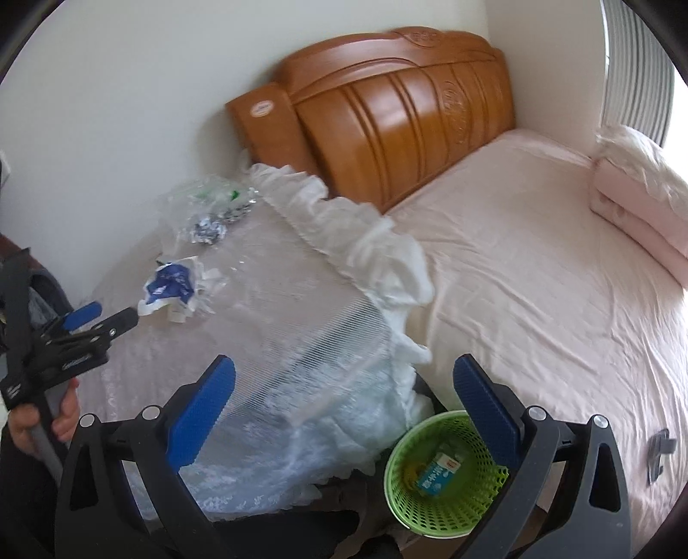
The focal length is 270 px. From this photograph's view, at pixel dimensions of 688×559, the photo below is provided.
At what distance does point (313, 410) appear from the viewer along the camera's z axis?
0.284m

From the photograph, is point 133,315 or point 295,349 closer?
point 133,315

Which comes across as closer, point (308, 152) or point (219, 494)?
point (219, 494)

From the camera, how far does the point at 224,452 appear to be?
267 mm

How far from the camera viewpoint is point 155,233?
0.566m

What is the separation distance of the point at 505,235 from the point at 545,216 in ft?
0.732

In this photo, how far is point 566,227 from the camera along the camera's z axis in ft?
2.159

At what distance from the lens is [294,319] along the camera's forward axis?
301 mm

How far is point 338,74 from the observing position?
56.4 cm

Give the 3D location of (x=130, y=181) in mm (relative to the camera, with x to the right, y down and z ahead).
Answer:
(-554, -264, 481)

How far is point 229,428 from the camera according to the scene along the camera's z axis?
25.1 centimetres

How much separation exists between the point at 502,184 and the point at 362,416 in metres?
0.943

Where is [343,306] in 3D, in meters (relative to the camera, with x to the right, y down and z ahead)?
(-0.001, 0.026, 0.298)

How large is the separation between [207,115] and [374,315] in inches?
25.56

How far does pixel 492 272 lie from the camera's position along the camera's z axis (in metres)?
0.631

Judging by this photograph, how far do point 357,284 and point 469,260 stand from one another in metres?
0.493

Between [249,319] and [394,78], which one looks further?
[394,78]

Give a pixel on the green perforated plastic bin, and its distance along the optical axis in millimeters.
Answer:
[447, 477], 495 millimeters
